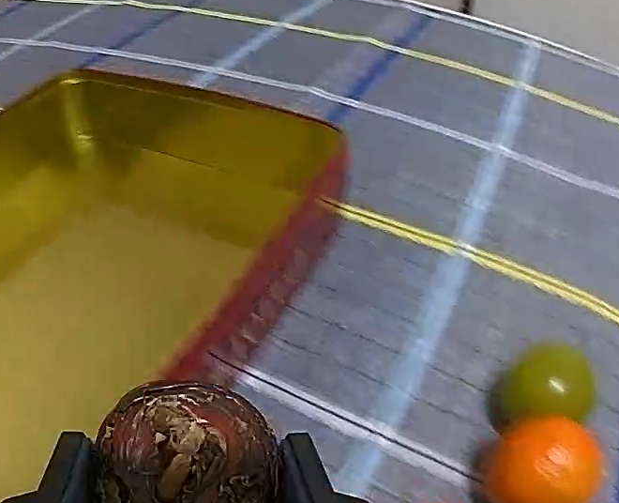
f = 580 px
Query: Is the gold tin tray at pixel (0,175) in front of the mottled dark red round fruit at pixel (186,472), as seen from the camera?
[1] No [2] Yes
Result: [1] No
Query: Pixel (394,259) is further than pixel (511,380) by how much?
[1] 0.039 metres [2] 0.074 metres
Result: [2] 0.074 metres
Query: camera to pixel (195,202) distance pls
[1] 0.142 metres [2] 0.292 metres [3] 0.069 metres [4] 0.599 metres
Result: [2] 0.292 metres
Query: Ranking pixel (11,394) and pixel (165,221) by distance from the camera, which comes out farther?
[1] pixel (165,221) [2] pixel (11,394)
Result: [1] pixel (165,221)
